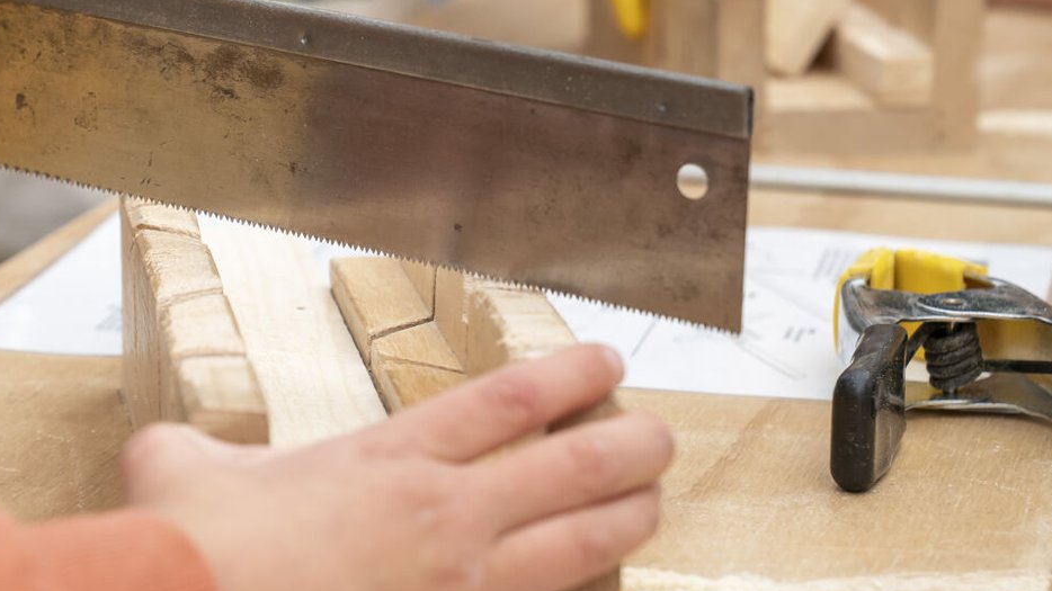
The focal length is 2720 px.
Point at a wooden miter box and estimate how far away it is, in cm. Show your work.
Location: (324, 354)
Edges: (125, 250), (618, 574)
Span in the image = √((618 - 125)² + (574 - 250)²) = 590 px
Real span ≈ 18.2 cm
Depth = focal length × real span / span in the image = 2720 × 18.2 / 590 = 83.9 cm
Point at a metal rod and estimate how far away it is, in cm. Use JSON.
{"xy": [1012, 194], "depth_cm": 107.2}
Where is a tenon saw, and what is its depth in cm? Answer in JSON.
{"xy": [299, 68], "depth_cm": 85.2}
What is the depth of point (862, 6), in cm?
126.3
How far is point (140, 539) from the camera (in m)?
0.690
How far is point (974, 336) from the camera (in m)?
0.860
